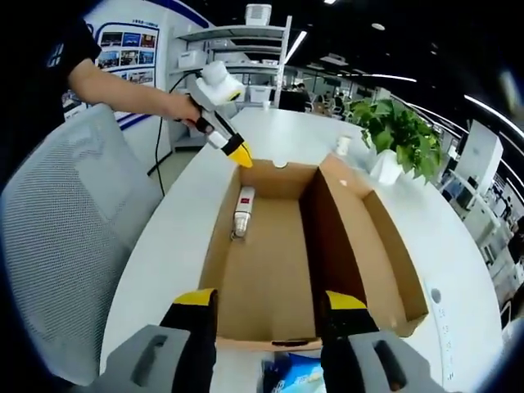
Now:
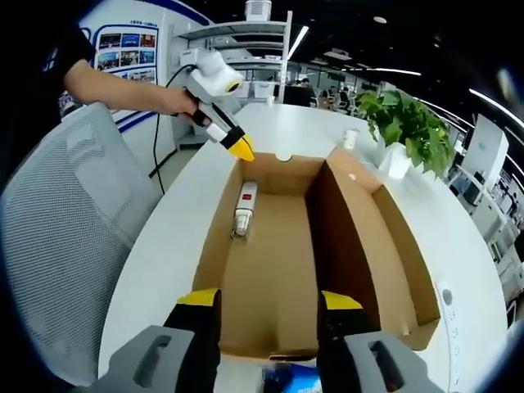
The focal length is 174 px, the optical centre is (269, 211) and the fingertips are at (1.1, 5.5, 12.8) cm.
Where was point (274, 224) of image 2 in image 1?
[270, 227]
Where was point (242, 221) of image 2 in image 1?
[241, 223]
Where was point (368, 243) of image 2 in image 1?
[357, 244]
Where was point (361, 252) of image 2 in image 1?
[351, 253]
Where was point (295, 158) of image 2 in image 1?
[290, 165]
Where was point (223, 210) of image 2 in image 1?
[224, 213]
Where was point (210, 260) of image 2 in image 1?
[211, 259]
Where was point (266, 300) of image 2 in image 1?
[263, 297]
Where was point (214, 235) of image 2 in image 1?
[216, 236]
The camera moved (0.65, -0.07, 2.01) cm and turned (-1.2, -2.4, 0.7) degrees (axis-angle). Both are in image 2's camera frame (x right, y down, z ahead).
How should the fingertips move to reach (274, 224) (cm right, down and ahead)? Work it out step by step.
Match in image 1: (270, 227)
Lens distortion: small
Corrected for the turn = (270, 227) rotated by (1.2, 2.4, -0.7) degrees = (277, 223)
Disparity in x = 277 - 274 = 3 px, too small to triangulate
Depth by eye ~ 28.8 cm
Right of the camera ~ 0.8 cm
Down from the camera ~ 2.3 cm
Offset = (right, down, depth) - fingertips = (0.8, 2.3, 28.8) - (1.1, 5.5, 12.8) = (-0.3, -3.2, 16.0) cm
Would closing now pinch that exact spot? no
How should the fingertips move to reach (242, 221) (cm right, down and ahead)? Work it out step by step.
Match in image 1: (241, 223)
Lens distortion: small
Corrected for the turn = (241, 223) rotated by (1.2, 2.4, -0.7) degrees = (249, 220)
Disparity in x = 249 - 242 = 7 px, too small to triangulate
Depth by eye ~ 25.8 cm
Right of the camera = (x - centre x) * depth / focal length = (242 - 269) * 25.8 / 174 = -4.0 cm
Down from the camera = (y - centre y) * depth / focal length = (221 - 211) * 25.8 / 174 = 1.5 cm
Offset = (right, down, depth) - fingertips = (-4.0, 1.5, 25.8) - (1.1, 5.5, 12.8) = (-5.1, -4.0, 13.0) cm
Would closing now pinch that exact spot? no
